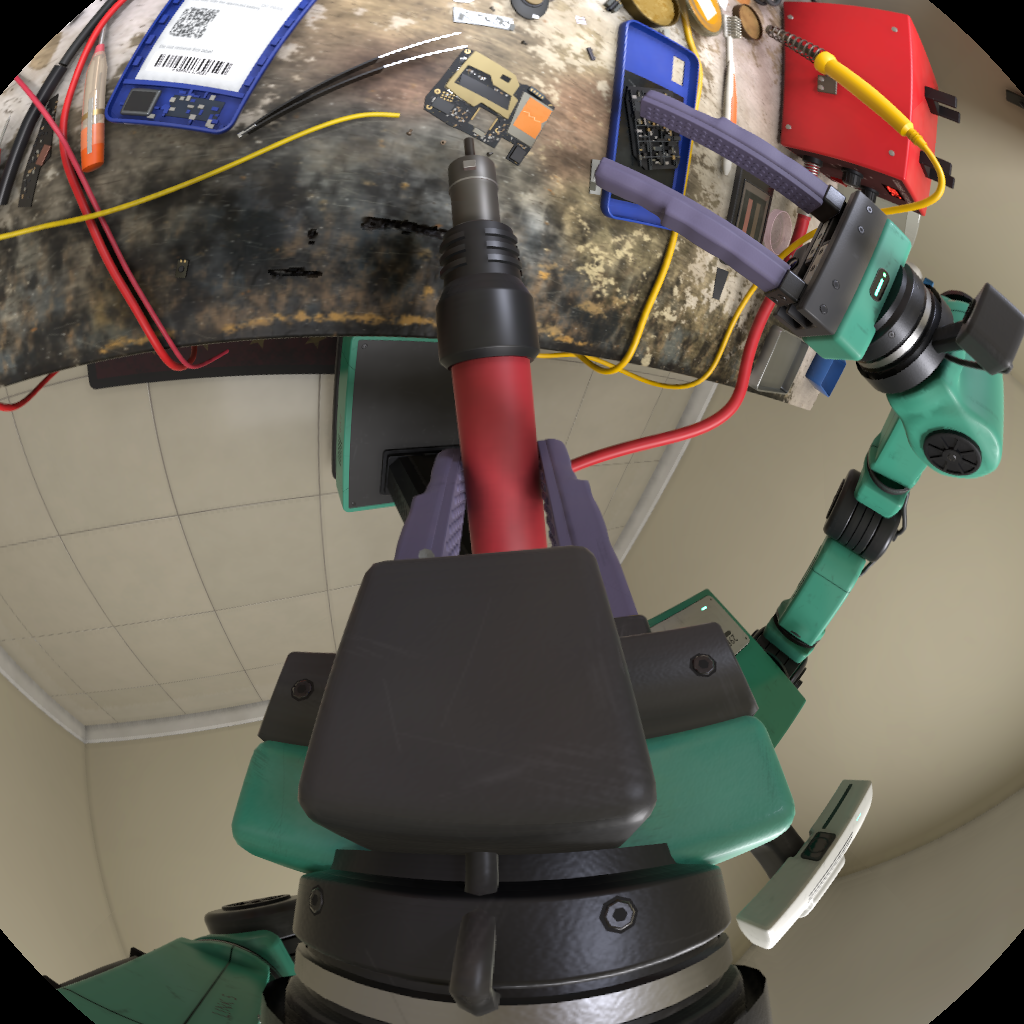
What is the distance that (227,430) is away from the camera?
2.689 ft

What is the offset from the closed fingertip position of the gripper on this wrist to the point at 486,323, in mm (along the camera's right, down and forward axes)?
(-4, -44, -41)

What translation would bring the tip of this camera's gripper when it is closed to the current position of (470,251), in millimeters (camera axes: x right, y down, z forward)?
(-11, -75, -42)

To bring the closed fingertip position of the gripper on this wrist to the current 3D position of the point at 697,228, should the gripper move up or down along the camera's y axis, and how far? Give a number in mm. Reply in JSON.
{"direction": "up", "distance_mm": 104}

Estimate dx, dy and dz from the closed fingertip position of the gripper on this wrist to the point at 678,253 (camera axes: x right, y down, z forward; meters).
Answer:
(0.139, -0.188, 0.088)

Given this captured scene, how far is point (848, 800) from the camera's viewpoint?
0.796 feet

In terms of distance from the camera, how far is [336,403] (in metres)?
0.849

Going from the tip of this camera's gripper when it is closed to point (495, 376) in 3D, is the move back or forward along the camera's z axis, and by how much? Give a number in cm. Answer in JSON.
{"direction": "back", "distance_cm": 3.3}

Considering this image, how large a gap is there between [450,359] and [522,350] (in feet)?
0.086

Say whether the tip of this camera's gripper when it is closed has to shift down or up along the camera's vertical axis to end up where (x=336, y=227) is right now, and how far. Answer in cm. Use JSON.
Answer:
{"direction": "up", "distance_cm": 11.9}

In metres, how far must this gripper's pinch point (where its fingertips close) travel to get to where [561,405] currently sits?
1.267

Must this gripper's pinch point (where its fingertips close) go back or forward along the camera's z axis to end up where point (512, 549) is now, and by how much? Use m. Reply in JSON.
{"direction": "back", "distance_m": 0.020}

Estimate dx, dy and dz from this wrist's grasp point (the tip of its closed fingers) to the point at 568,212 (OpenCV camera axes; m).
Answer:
(0.040, -0.165, 0.030)

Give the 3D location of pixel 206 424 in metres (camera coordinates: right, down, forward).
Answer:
(-0.765, -0.219, 0.775)

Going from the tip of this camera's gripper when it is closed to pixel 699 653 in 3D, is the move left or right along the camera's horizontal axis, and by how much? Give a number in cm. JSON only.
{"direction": "right", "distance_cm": 3.5}

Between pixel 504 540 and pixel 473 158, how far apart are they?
0.161 m

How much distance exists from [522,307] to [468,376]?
0.106ft

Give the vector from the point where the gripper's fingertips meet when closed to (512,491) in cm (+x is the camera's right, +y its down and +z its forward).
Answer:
(0.5, 1.4, -2.4)

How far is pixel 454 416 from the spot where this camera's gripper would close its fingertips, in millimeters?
756

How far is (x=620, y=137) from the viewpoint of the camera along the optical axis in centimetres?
16.7
